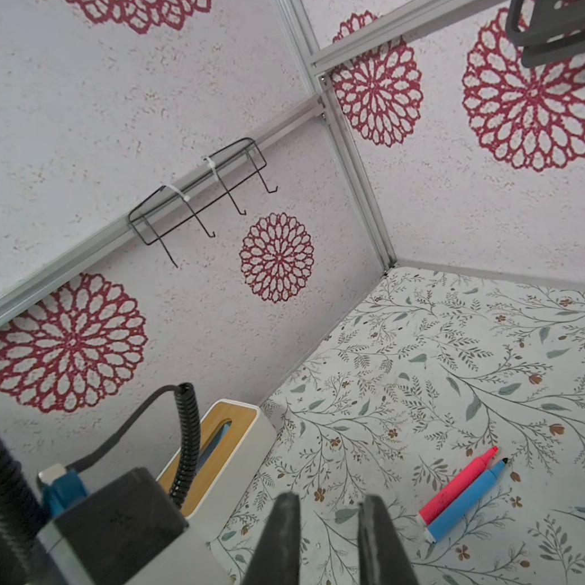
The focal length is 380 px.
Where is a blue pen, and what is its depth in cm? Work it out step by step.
Location: (475, 492)
Endpoints: (427, 539), (507, 461)
Size in the image = √((507 - 427)² + (539 - 461)²) = 112 px
Actual size ≈ 12.1 cm
Distance = focal length × actual size / size in the image = 380 × 12.1 / 112 = 41.1 cm
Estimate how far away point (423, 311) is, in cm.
70.2
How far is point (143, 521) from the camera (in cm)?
10.6
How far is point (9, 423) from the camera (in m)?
0.543
